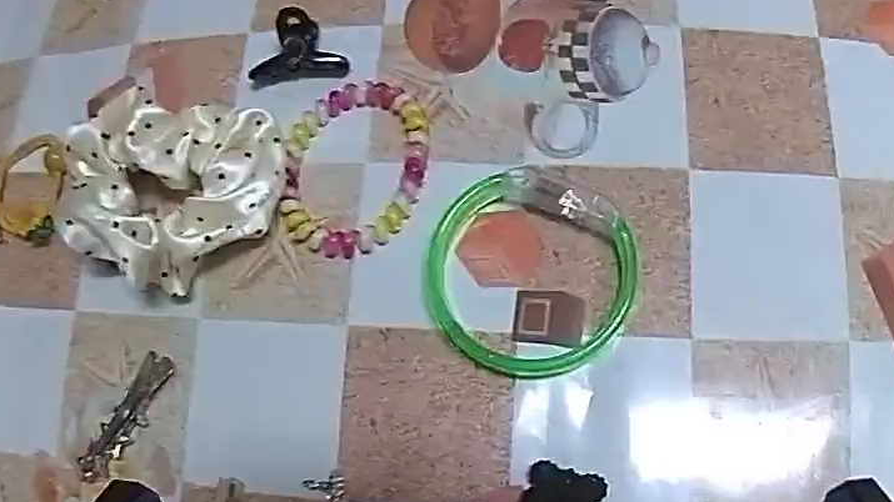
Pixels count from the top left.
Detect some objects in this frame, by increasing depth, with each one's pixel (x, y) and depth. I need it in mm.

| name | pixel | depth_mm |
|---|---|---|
| silver hair clip | [155, 371] | 290 |
| white satin scrunchie | [230, 162] | 294 |
| green bracelet | [542, 190] | 296 |
| colorful beaded bracelet | [304, 226] | 298 |
| black claw clip | [299, 56] | 308 |

